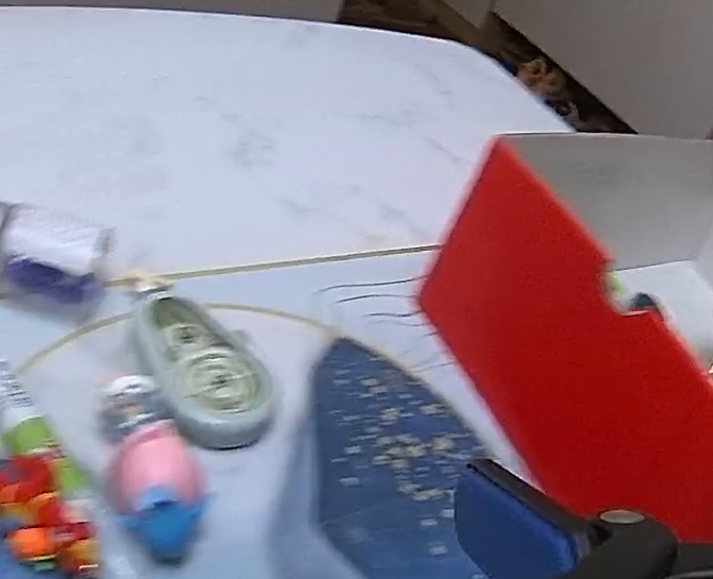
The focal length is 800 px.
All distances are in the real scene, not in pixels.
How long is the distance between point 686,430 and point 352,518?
0.14m

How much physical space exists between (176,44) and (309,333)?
11.41 inches

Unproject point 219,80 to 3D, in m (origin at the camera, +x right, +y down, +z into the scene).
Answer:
(-0.094, -0.148, 0.541)

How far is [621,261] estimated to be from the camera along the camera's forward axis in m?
0.52

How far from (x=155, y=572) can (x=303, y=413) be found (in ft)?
0.34

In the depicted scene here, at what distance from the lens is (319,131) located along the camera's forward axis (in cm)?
53.4

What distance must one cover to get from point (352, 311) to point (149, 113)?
0.627 feet

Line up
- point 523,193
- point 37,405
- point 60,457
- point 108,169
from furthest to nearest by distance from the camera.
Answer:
point 108,169 → point 523,193 → point 37,405 → point 60,457

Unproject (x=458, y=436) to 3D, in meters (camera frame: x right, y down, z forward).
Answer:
(0.050, 0.069, 0.373)

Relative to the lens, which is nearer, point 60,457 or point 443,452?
point 60,457

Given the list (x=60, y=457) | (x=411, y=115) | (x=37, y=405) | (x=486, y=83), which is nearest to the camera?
(x=60, y=457)

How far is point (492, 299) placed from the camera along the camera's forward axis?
0.38 meters

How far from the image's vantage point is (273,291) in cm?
40.2

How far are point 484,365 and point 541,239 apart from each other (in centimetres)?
7.5

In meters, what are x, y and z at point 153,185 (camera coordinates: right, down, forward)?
(-0.112, -0.058, 0.432)

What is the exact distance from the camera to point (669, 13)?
6.925 ft

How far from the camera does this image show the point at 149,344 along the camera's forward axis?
1.080ft

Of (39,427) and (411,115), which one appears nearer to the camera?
(39,427)

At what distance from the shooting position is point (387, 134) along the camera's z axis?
56.0 cm

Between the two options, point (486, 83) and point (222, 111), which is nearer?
point (222, 111)

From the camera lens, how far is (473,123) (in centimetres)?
62.3

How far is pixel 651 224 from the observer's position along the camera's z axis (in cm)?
50.9

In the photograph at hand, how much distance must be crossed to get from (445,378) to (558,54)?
7.676 feet
